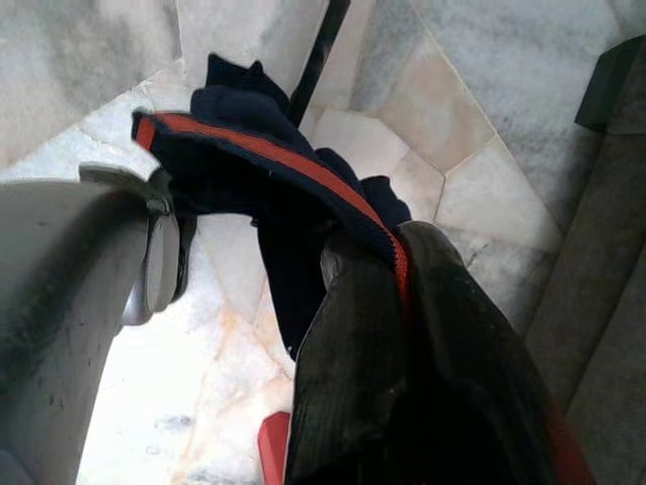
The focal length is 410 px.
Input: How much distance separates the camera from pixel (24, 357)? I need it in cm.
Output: ~10.9 cm
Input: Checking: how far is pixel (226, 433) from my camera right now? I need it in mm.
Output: ~653 mm
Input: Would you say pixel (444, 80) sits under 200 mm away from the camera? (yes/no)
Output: no
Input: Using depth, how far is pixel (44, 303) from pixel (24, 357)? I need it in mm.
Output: ~22 mm
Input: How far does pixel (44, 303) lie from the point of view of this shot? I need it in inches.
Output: ~5.0 in
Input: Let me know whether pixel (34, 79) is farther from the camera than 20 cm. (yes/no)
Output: yes
